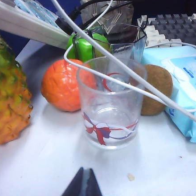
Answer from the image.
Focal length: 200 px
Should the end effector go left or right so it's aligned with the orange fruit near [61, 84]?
Hmm, left.

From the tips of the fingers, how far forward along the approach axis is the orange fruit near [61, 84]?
Roughly 16.8 cm ahead of the tips.

